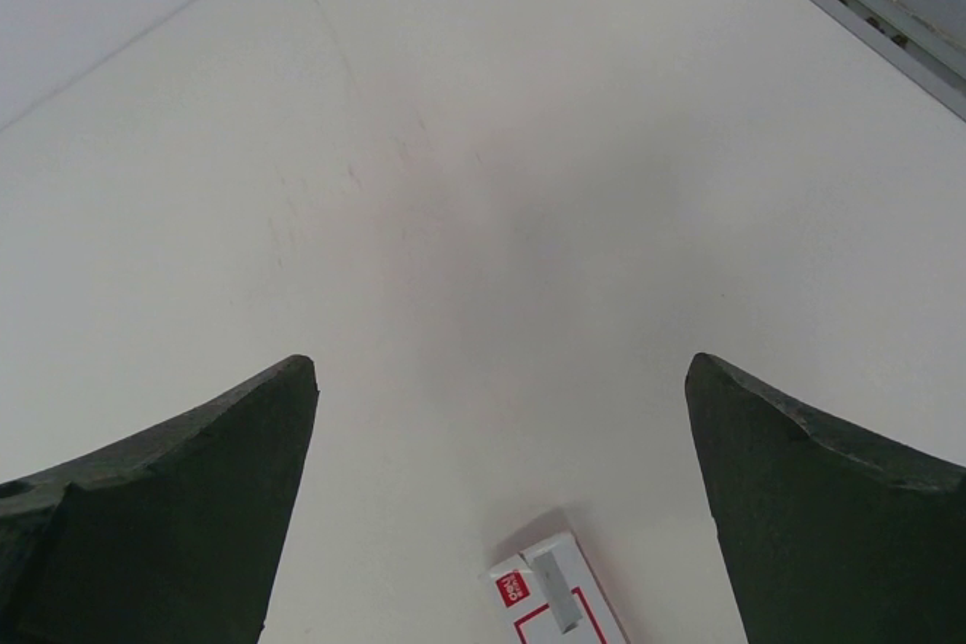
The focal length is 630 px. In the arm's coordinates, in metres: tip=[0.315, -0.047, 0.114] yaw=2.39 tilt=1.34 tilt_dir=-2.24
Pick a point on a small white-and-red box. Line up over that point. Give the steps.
Small white-and-red box: pixel (547, 596)
Where the gripper would land: (596, 451)
Error right in the picture: about -0.018 m
Error up in the picture: about -0.051 m
Picture right, in the arm's axes = (cos(yaw), sin(yaw)) = (cos(2.39), sin(2.39)) = (-0.731, 0.683)
Picture up, in the arm's axes = (-sin(yaw), cos(yaw)) = (-0.683, -0.731)
Move = error right * picture right + error up * picture up = -0.018 * (-0.731, 0.683) + (-0.051) * (-0.683, -0.731) = (0.048, 0.025) m
Goal = tip + move = (0.315, -0.047) + (0.048, 0.025) = (0.363, -0.022) m
Length of the move = sqrt(0.048^2 + 0.025^2) = 0.054 m
Lined up before the move (within 0.02 m)? 0.054 >= 0.02, so no
